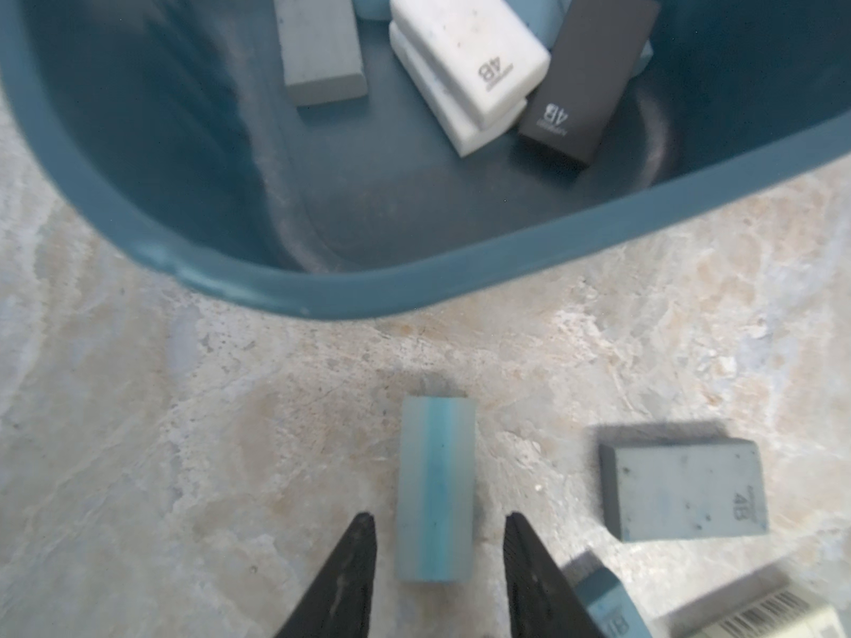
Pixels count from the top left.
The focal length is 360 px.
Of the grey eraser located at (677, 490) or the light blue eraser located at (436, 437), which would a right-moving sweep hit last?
the grey eraser
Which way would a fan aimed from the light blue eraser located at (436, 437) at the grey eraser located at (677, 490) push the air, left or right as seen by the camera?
right
